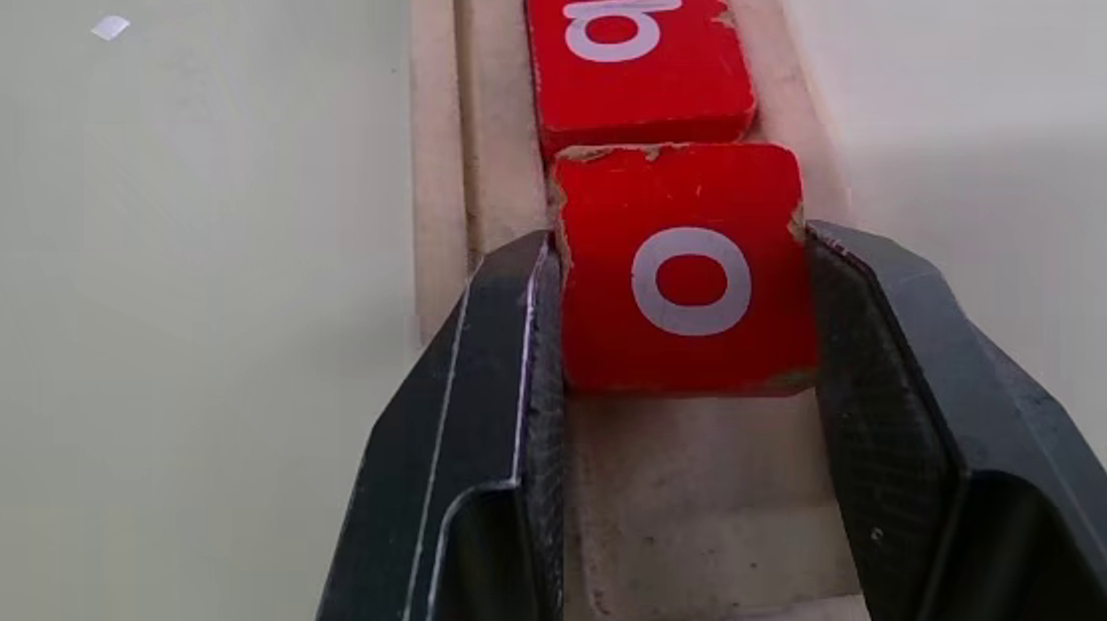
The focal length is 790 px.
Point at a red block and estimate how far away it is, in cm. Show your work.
Position in the image: (682, 238)
Edge pixels: (677, 147), (693, 394)
Size in pixels = √((693 − 677)² + (394 − 147)²) = 248 px
True size ≈ 3.1 cm
Depth = focal length × true size ÷ size in pixels = 790 × 3.1 ÷ 248 = 9.9 cm
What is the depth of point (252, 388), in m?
0.103
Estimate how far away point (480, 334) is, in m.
0.074
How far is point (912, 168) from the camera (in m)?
0.121
